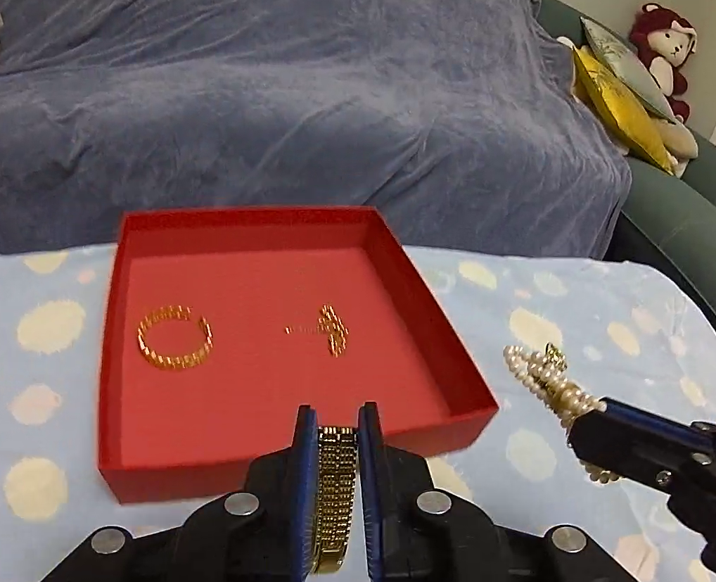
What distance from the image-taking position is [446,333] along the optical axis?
32.0 cm

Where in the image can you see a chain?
[333,329]

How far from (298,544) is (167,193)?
0.79 meters

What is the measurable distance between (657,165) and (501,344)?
4.468ft

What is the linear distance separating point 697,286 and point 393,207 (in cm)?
79.8

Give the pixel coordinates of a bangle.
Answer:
(174,338)

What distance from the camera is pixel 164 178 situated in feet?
2.38

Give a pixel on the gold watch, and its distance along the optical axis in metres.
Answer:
[334, 490], 0.108 metres

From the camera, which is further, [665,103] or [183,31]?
[665,103]

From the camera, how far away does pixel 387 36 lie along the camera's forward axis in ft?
3.58

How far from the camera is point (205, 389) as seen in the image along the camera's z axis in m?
0.29

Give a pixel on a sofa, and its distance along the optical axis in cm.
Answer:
[213,72], 83.6 cm

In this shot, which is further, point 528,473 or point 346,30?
point 346,30

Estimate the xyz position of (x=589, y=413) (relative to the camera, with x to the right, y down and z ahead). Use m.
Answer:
(0.080, 0.041, 0.130)

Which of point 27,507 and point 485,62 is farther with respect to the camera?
point 485,62

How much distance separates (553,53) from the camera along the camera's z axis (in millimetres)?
1294

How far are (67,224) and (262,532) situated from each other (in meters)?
0.85

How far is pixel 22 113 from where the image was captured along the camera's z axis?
1.956 ft

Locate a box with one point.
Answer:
(245, 408)

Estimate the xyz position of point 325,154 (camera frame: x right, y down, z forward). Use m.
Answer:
(-0.061, -0.261, 0.803)

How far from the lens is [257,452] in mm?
258

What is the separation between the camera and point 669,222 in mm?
977
